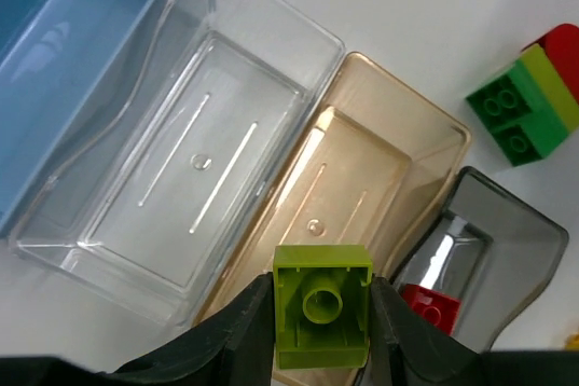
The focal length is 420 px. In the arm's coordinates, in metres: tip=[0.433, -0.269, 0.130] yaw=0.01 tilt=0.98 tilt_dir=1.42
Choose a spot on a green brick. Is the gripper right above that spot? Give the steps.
Green brick: pixel (320, 280)
Going straight down, the gripper lands at: (323, 285)
Error right in the picture: about -0.002 m
Error up in the picture: about 0.002 m
Picture right, in the arm's axes = (cos(yaw), sin(yaw)) = (cos(0.01), sin(0.01)) = (1.000, 0.010)
Picture up, in the arm's axes = (-sin(yaw), cos(yaw)) = (-0.010, 1.000)
Move = error right * picture right + error up * picture up = -0.002 * (1.000, 0.010) + 0.002 * (-0.010, 1.000) = (-0.002, 0.002) m
Goal = tip + move = (0.433, -0.269) + (-0.002, 0.002) = (0.431, -0.267) m
Distance to move = sqrt((-0.002)^2 + 0.002^2) = 0.003 m
Lined up (within 0.02 m)? 0.003 < 0.02, so yes
